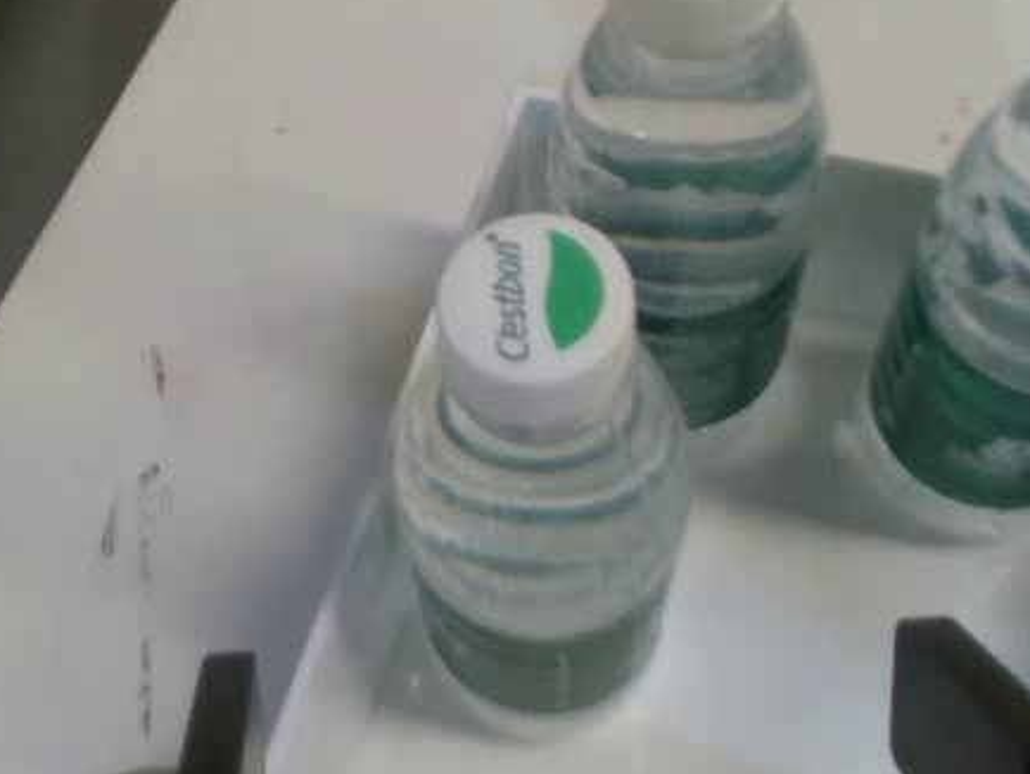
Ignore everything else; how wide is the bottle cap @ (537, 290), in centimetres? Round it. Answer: 3 centimetres
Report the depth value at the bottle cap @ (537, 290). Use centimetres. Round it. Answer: 23 centimetres
